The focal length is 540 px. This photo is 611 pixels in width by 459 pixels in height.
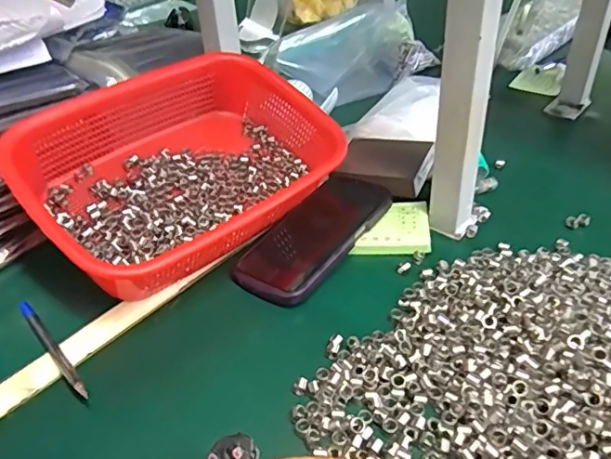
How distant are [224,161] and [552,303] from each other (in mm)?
347

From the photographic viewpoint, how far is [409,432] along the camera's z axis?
351mm

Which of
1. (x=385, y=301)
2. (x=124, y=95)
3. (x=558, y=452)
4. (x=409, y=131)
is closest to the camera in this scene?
(x=558, y=452)

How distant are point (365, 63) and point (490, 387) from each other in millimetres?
608

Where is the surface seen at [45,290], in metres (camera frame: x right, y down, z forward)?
(-0.267, 0.062, 0.557)

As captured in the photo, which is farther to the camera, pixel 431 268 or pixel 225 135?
pixel 225 135

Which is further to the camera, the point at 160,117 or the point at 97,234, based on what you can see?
the point at 160,117

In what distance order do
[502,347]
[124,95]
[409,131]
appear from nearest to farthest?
[502,347] < [124,95] < [409,131]

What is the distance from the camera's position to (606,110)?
2.327ft

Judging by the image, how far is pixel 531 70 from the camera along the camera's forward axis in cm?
81.7

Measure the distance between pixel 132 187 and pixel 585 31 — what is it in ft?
1.88

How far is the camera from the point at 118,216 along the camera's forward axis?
19.94 inches

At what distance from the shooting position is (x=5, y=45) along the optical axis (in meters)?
0.51

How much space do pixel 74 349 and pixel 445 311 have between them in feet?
0.98

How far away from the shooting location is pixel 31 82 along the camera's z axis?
1.759ft

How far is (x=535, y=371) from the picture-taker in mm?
374

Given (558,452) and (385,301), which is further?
(385,301)

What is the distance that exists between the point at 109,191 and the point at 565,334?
41.6 cm

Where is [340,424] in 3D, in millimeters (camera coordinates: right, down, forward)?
(23, 128, 357)

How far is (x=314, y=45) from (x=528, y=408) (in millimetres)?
624

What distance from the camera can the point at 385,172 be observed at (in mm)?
558

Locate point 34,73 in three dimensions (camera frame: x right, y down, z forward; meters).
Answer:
(-0.271, -0.156, 0.542)

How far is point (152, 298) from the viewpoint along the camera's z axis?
47.4 cm
